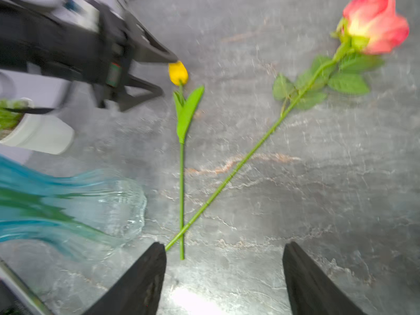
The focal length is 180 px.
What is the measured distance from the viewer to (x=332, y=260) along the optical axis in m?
0.182

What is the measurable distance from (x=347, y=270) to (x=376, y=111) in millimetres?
186

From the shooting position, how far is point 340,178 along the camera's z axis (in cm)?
20.4

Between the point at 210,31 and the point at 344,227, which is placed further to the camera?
the point at 210,31

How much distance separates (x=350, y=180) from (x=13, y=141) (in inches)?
21.44

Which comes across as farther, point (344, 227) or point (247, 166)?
point (247, 166)

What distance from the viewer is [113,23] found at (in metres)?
0.193

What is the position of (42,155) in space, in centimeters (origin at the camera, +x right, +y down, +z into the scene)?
(-38.3, -0.4, 43.6)

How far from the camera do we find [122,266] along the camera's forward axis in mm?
269

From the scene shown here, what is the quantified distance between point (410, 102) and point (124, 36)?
35.1 cm

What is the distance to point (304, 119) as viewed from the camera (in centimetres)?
24.4

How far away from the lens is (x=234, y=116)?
288 millimetres

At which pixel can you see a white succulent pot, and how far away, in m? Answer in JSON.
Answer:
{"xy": [33, 131], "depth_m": 0.356}

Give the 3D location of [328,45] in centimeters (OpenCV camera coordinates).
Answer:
(19.6, -17.1, 27.2)

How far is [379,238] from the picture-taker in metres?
0.173

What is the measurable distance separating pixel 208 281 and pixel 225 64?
1.091 ft

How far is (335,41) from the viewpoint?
27.0cm

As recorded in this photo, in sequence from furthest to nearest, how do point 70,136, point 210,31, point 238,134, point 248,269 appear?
point 70,136
point 210,31
point 238,134
point 248,269
